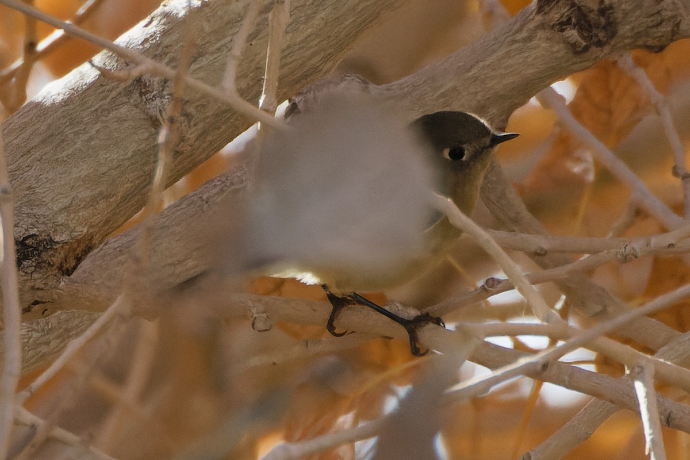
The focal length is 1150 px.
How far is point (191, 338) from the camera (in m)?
0.246
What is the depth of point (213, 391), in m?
0.245
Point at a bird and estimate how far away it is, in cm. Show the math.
Location: (361, 197)
Edges: (244, 259), (517, 133)
Apparent size = √((517 − 244)² + (259 − 133)²) = 301 px
True size ≈ 7.2 cm
Distance from the camera = focal length × true size ÷ apparent size = 1150 × 7.2 ÷ 301 = 27.5 cm
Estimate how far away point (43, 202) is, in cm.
36.7
